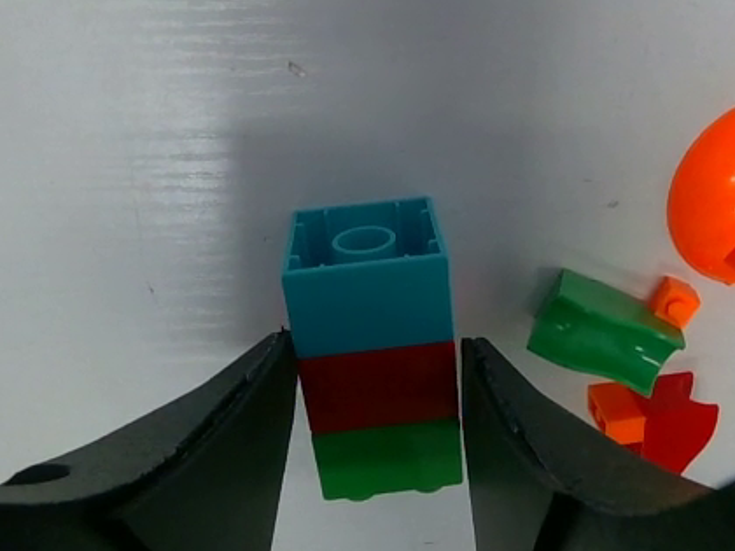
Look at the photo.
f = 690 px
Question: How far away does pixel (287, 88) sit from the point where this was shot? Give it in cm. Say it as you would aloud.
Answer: Fourteen centimetres

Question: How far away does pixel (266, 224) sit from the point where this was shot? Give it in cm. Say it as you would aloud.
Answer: Sixteen centimetres

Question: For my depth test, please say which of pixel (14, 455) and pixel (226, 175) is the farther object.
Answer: Pixel (14, 455)

